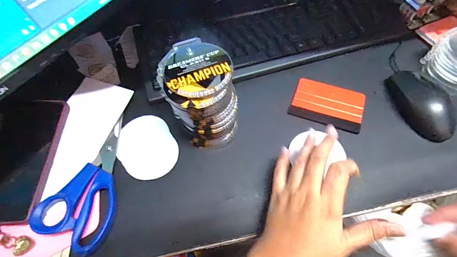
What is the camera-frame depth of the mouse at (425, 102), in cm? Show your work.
Opposite edges: (392, 74), (453, 135)
Physical size across the line of sight ≈ 12.2 cm
Size in the image = √((453 − 392)² + (135 − 74)²) = 86 px
Focal length ≈ 250 px
Depth = focal length × physical size ÷ size in the image = 250 × 12.2 ÷ 86 = 35.5 cm
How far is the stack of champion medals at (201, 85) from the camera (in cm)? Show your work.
Opposite edges: (197, 37), (197, 147)
Physical size across the line of sight ≈ 14.1 cm
Size in the image = 147 − 37 = 110 px
Depth = focal length × physical size ÷ size in the image = 250 × 14.1 ÷ 110 = 32.0 cm
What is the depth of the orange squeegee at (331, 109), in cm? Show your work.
Opposite edges: (293, 95), (363, 114)
Physical size across the line of sight ≈ 10.8 cm
Size in the image = √((363 − 293)² + (114 − 95)²) = 73 px
Depth = focal length × physical size ÷ size in the image = 250 × 10.8 ÷ 73 = 37.0 cm
